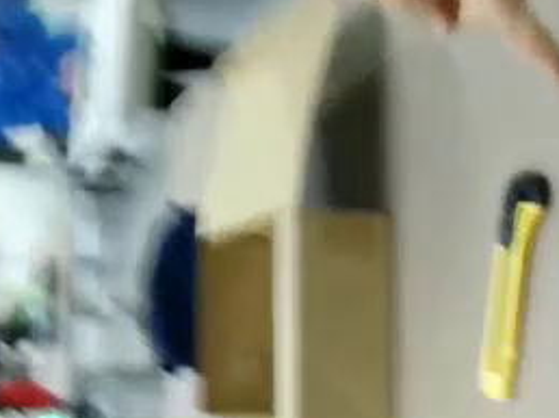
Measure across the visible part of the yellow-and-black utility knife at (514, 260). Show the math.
Real span ≈ 14.5 cm
Edge pixels: (491, 396), (530, 172)
Span in pixels = √((530 − 491)² + (396 − 172)²) = 227 px
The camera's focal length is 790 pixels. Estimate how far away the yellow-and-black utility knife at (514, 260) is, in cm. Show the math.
Depth = focal length × real span ÷ span in pixels = 790 × 14.5 ÷ 227 = 50.5 cm
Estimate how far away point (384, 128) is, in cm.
65.0
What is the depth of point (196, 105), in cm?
114.2
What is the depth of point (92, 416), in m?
2.367
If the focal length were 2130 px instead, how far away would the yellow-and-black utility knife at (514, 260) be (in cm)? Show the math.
Depth = focal length × real span ÷ span in pixels = 2130 × 14.5 ÷ 227 = 136.1 cm
